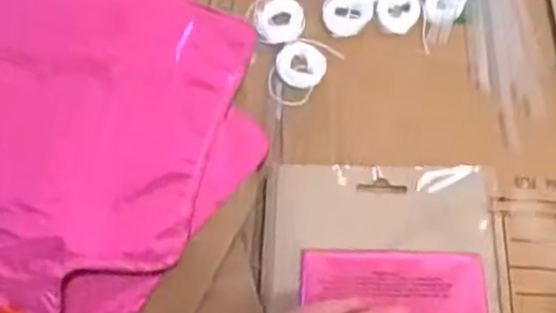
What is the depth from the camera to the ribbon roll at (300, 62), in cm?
39.8
